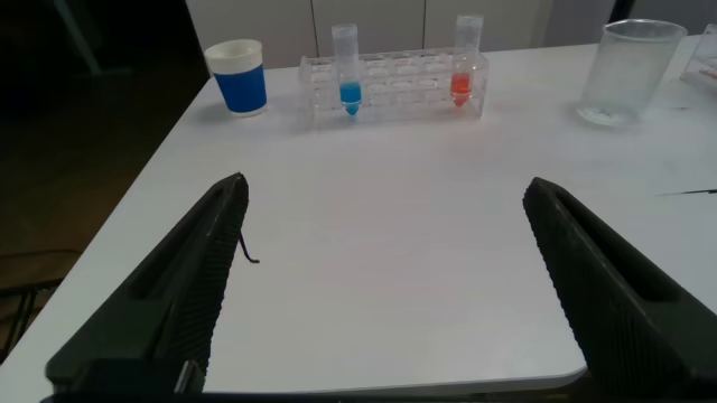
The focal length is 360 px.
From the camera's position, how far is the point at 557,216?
9.7 centimetres

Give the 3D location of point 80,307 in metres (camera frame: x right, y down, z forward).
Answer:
(-0.224, 0.088, 0.295)

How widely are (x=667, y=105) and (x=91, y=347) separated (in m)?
0.634

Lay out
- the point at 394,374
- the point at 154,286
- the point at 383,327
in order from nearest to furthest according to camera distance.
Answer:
the point at 154,286
the point at 394,374
the point at 383,327

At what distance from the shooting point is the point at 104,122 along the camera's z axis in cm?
231.7

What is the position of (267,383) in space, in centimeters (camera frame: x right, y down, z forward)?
(-5.6, 12.2, 24.0)

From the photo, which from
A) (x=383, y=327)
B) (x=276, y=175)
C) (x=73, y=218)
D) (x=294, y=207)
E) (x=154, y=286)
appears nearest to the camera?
(x=154, y=286)

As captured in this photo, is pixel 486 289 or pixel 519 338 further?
pixel 486 289

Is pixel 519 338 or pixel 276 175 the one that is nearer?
pixel 519 338

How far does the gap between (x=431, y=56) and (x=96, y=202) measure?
1.791 meters

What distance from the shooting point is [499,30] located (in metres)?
1.142

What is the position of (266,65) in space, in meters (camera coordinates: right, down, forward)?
(-0.316, -0.497, 1.328)

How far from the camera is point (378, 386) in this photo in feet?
0.764

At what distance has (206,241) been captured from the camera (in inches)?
3.33

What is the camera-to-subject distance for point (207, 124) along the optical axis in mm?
523

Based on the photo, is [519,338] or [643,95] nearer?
[519,338]

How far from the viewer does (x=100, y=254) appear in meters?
0.340

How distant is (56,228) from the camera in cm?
156.9

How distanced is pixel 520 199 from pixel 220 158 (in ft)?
1.145

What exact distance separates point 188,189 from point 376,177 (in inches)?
8.36

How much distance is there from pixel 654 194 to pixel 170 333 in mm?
433

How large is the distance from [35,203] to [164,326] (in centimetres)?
222.4

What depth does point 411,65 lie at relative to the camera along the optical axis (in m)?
0.469
